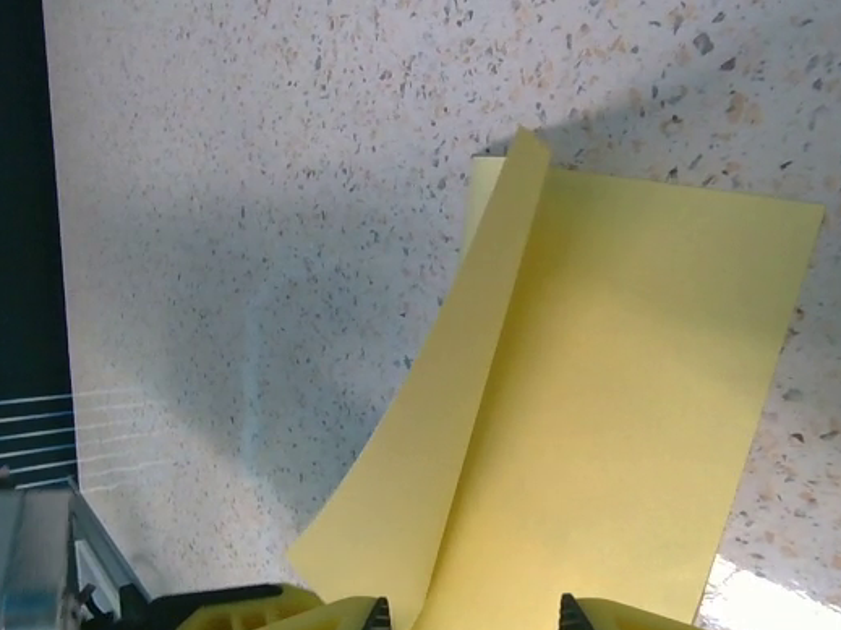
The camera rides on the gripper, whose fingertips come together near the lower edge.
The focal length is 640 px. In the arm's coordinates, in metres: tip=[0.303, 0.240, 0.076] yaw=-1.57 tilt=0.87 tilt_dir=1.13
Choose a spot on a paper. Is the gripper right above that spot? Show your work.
Paper: at (580, 462)
Spot straight below the gripper: (703, 519)
Offset right in the picture ≈ -0.033 m
Offset up in the picture ≈ 0.007 m
Picture right, in the arm's axes = (cos(yaw), sin(yaw)) = (cos(-1.57), sin(-1.57)) = (0.001, -1.000)
Picture up, in the arm's axes = (-sin(yaw), cos(yaw)) = (1.000, 0.001)
Move = offset right × picture right + offset up × picture up = -0.033 × (0.001, -1.000) + 0.007 × (1.000, 0.001) = (0.007, 0.033) m
New position = tip + move = (0.303, 0.240) + (0.007, 0.033) = (0.310, 0.273) m
Distance to move = √(0.007² + 0.033²) = 0.034 m
Lined up (within 0.02 m)? 0.034 ≥ 0.02, so no
